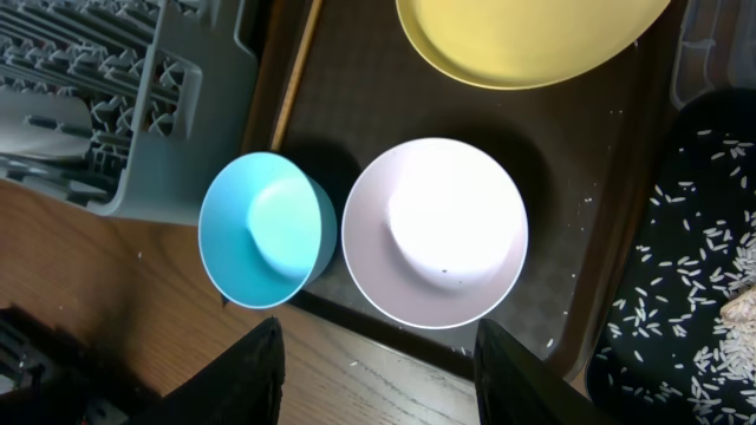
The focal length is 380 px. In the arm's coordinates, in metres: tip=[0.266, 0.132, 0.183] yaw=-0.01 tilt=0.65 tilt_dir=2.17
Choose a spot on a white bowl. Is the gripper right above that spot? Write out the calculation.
White bowl: at (434, 226)
Where the gripper would land: (479, 285)
Offset right in the picture ≈ -0.033 m
Offset up in the picture ≈ 0.041 m
Picture right, in the arm's axes = (cos(yaw), sin(yaw)) = (cos(-0.01), sin(-0.01)) = (1.000, -0.010)
Picture up, in the arm's axes = (-sin(yaw), cos(yaw)) = (0.010, 1.000)
Move = offset right * picture right + offset up * picture up = -0.033 * (1.000, -0.010) + 0.041 * (0.010, 1.000) = (-0.033, 0.041) m
Goal = tip + move = (0.266, 0.132) + (-0.033, 0.041) = (0.233, 0.173) m
Length of the move = sqrt((-0.033)^2 + 0.041^2) = 0.053 m
Lined up (within 0.02 m)? 0.053 >= 0.02, so no
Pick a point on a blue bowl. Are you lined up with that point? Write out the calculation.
Blue bowl: at (266, 214)
Where the gripper would land: (479, 285)
Offset right in the picture ≈ -0.189 m
Offset up in the picture ≈ 0.053 m
Picture right, in the arm's axes = (cos(yaw), sin(yaw)) = (cos(-0.01), sin(-0.01)) = (1.000, -0.010)
Picture up, in the arm's axes = (-sin(yaw), cos(yaw)) = (0.010, 1.000)
Move = offset right * picture right + offset up * picture up = -0.189 * (1.000, -0.010) + 0.053 * (0.010, 1.000) = (-0.188, 0.055) m
Goal = tip + move = (0.266, 0.132) + (-0.188, 0.055) = (0.078, 0.187) m
Length of the move = sqrt((-0.188)^2 + 0.055^2) = 0.196 m
Lined up (within 0.02 m)? 0.196 >= 0.02, so no
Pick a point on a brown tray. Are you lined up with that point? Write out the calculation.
Brown tray: at (352, 96)
Where the gripper would land: (479, 285)
Offset right in the picture ≈ -0.103 m
Offset up in the picture ≈ 0.151 m
Picture right, in the arm's axes = (cos(yaw), sin(yaw)) = (cos(-0.01), sin(-0.01)) = (1.000, -0.010)
Picture up, in the arm's axes = (-sin(yaw), cos(yaw)) = (0.010, 1.000)
Move = offset right * picture right + offset up * picture up = -0.103 * (1.000, -0.010) + 0.151 * (0.010, 1.000) = (-0.101, 0.152) m
Goal = tip + move = (0.266, 0.132) + (-0.101, 0.152) = (0.165, 0.284) m
Length of the move = sqrt((-0.101)^2 + 0.152^2) = 0.182 m
Lined up (within 0.02 m)? 0.182 >= 0.02, so no
